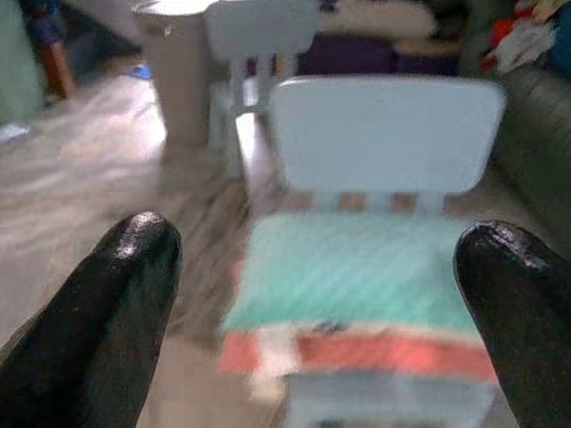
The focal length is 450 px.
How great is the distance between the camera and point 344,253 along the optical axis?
641mm

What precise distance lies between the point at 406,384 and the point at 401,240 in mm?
211

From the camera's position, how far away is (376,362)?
631 mm

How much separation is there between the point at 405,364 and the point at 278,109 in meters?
0.440

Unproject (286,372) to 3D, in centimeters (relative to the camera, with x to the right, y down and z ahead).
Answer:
(0.2, 20.2, 57.3)

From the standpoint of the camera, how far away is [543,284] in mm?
73

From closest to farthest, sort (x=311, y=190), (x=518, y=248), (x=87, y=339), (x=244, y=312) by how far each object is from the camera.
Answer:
(x=87, y=339)
(x=518, y=248)
(x=244, y=312)
(x=311, y=190)

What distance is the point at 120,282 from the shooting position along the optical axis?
0.075m

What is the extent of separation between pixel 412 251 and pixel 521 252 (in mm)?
580

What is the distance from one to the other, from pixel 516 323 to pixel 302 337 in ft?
1.844

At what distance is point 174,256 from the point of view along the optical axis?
0.099m

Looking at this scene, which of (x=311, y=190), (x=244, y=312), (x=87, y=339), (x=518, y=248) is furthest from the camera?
(x=311, y=190)

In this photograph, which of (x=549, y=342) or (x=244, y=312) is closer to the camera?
(x=549, y=342)

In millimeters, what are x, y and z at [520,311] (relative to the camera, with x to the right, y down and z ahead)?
(41, 17, 78)

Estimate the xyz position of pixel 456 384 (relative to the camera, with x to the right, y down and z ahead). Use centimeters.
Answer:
(25.1, 25.0, 65.5)

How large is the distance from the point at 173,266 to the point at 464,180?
760mm

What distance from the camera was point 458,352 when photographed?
2.016 feet

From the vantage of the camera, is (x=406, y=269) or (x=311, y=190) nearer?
(x=406, y=269)

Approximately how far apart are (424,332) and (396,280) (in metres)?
0.076

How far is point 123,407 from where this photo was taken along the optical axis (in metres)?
0.074

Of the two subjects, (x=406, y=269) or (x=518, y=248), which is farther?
(x=406, y=269)

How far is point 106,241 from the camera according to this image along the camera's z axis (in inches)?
3.49

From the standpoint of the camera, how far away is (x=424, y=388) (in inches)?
25.78
